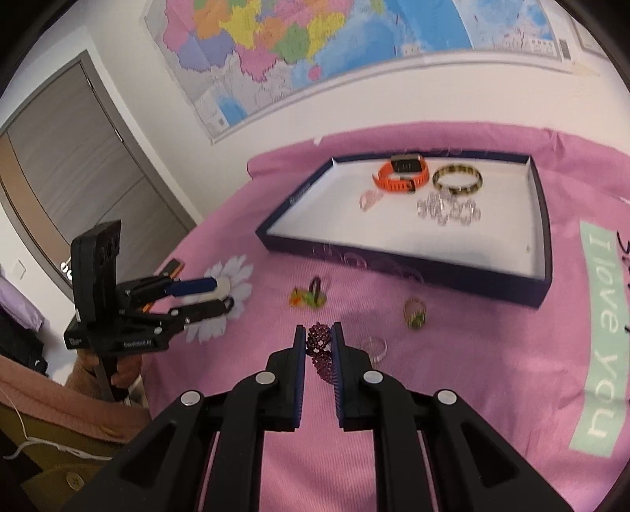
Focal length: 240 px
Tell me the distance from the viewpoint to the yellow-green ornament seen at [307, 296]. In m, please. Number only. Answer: 0.210
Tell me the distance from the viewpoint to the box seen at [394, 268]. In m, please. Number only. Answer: 0.182
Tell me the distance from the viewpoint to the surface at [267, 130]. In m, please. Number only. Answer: 0.520
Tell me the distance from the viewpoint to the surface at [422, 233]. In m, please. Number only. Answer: 0.208
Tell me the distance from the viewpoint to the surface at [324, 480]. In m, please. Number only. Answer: 0.106
